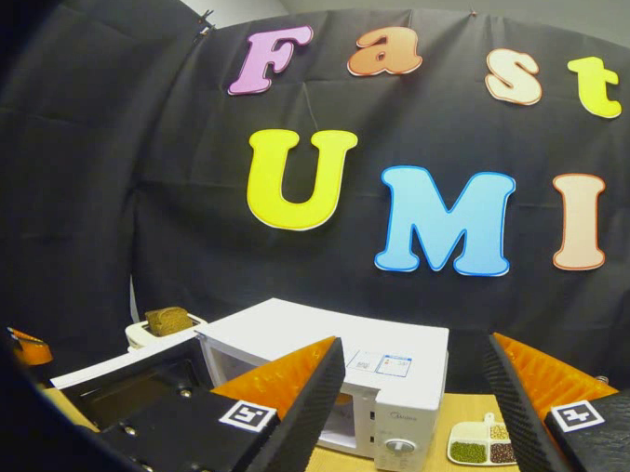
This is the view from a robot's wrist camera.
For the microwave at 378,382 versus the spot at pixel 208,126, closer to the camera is the microwave at 378,382.
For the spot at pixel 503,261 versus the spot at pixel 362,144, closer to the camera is the spot at pixel 503,261.
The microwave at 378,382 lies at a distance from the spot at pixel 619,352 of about 29.8 inches.
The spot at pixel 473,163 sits 24.6 inches from the camera.
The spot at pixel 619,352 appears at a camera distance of 17.1 inches.
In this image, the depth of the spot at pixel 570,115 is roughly 20.4 inches.
